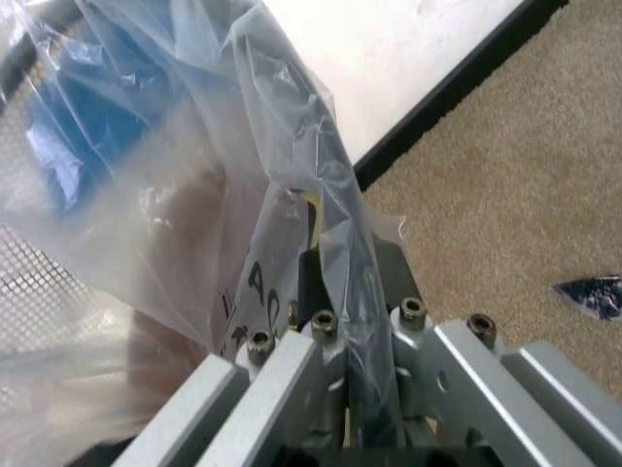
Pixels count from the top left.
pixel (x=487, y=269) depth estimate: 408mm
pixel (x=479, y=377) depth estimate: 65mm
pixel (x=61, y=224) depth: 188mm
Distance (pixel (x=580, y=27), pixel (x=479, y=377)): 562mm
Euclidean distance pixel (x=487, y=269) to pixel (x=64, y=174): 443mm
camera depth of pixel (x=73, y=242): 191mm
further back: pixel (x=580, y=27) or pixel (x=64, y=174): Pixel (x=580, y=27)
